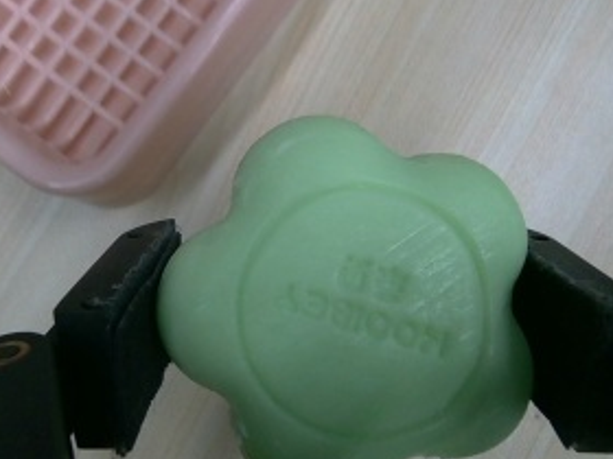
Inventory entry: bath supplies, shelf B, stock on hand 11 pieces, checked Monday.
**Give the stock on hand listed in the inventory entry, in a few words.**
11 pieces

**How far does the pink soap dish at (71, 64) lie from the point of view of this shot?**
Approximately 14.2 centimetres.

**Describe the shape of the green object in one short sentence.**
It is shaped like a flower with rounded lobes.

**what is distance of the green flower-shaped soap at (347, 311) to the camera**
Approximately 7.3 centimetres.

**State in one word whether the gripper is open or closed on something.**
Closed

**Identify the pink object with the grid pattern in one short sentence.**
It looks like a plastic tray or soap dish.

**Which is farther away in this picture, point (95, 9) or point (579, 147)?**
Point (579, 147).

